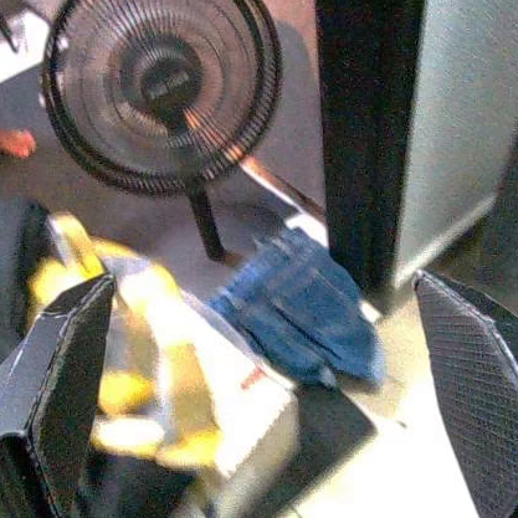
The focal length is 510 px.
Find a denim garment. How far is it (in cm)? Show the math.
Location: (295, 307)
Endpoints: (249, 259), (379, 383)
Apparent size = sqrt((379 - 249)**2 + (383 - 259)**2) = 180 px
Actual size ~ 31.0 cm
Depth = focal length * actual size / apparent size = 510 * 31.0 / 180 = 87.8 cm
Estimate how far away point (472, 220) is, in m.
0.895
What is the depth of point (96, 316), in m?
0.101
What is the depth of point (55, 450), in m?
0.076
